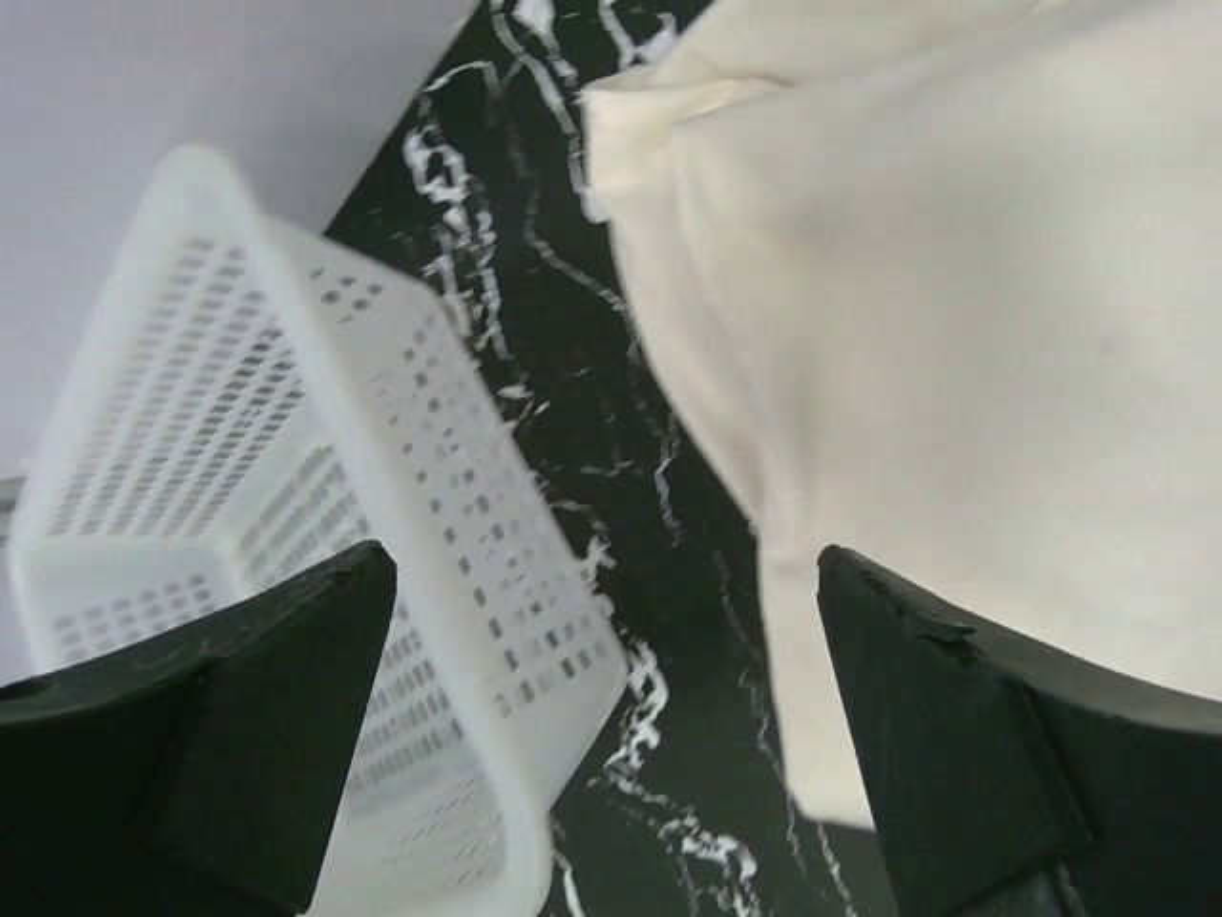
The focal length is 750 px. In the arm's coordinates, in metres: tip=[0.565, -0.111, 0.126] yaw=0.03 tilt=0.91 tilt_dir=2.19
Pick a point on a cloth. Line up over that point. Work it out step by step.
Cloth: at (919, 228)
Where the gripper would land: (792, 493)
Gap right in the image ≈ 0.031 m
Gap up in the image ≈ 0.076 m
Image right, in the arm's axes = (cos(yaw), sin(yaw)) = (cos(0.03), sin(0.03)) = (1.000, 0.030)
Image up, in the arm's axes = (-sin(yaw), cos(yaw)) = (-0.030, 1.000)
Move = gap right * image right + gap up * image up = 0.031 * (1.000, 0.030) + 0.076 * (-0.030, 1.000) = (0.029, 0.077) m
New position = tip + move = (0.565, -0.111) + (0.029, 0.077) = (0.594, -0.034) m
Length of the move = sqrt(0.029^2 + 0.077^2) = 0.082 m
Already lined up (within 0.02 m)? 0.082 >= 0.02, so no
